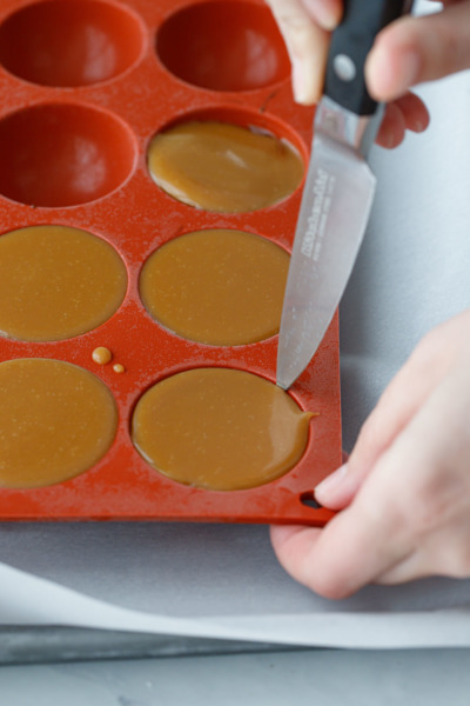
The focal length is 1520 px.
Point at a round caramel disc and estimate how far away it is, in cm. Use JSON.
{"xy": [219, 430], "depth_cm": 53.8}
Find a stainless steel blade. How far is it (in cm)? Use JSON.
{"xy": [322, 248], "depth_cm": 51.3}
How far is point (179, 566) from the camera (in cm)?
52.7
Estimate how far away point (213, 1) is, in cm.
71.3
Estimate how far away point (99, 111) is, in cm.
65.6
